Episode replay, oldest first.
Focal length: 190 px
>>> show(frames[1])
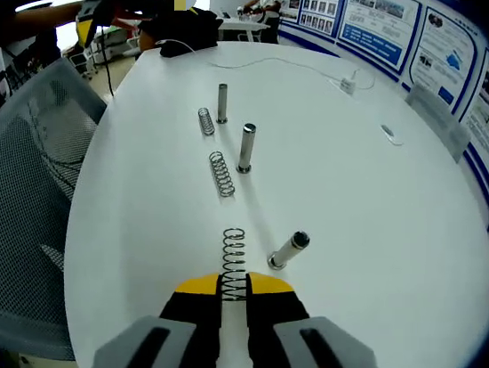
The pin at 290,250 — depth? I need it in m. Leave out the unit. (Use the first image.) 0.11
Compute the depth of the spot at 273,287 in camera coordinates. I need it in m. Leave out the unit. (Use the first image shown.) 0.08
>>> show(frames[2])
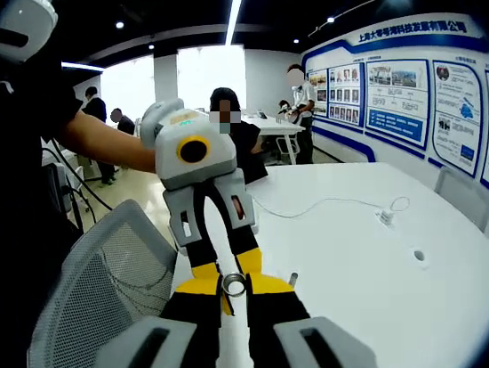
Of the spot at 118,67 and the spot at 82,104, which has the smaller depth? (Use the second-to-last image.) spot at 82,104
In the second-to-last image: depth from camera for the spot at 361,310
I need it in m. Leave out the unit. 0.13
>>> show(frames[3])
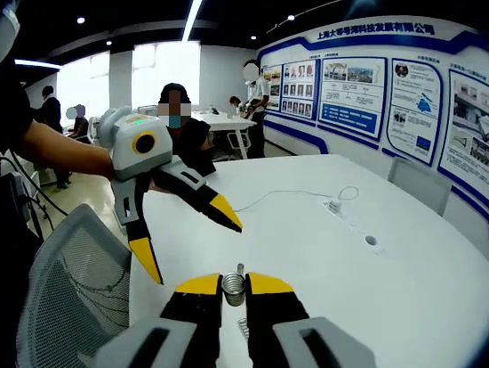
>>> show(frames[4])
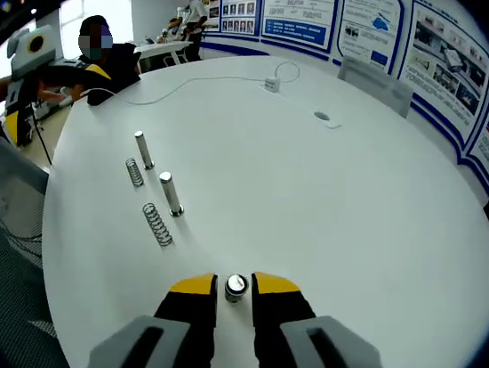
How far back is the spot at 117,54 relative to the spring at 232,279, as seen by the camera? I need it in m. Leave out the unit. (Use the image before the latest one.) 2.90
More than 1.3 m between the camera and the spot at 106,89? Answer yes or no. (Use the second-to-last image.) yes
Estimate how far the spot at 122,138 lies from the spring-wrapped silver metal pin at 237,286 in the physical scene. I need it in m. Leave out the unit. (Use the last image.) 0.33
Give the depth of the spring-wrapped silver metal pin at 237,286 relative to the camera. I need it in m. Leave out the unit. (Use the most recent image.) 0.11
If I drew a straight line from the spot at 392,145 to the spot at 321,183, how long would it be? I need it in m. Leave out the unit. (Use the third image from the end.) 2.18
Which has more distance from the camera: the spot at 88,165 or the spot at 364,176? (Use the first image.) spot at 364,176
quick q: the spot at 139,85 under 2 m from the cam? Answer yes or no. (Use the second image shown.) no
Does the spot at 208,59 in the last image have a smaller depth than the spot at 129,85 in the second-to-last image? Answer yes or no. yes
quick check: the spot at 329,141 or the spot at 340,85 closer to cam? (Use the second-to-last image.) spot at 340,85
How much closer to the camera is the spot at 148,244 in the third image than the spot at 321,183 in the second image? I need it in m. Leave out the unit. 0.56
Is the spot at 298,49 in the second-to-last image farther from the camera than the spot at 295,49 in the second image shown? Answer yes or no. no
